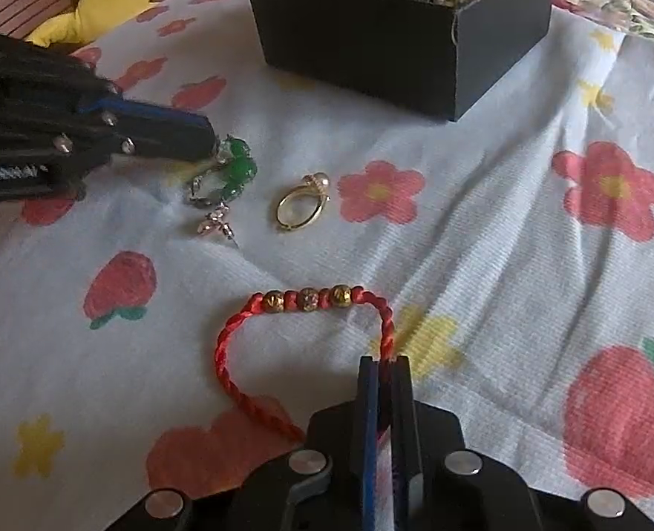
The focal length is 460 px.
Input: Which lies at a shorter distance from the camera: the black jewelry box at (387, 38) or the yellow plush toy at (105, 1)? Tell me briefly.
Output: It's the black jewelry box.
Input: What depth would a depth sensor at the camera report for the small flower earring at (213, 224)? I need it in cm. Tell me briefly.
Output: Close to 17.6 cm.
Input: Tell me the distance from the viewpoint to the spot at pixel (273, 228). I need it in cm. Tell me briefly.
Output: Roughly 17.2 cm from the viewpoint.
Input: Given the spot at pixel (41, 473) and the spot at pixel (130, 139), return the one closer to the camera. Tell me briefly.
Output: The spot at pixel (41, 473), by the look of it.
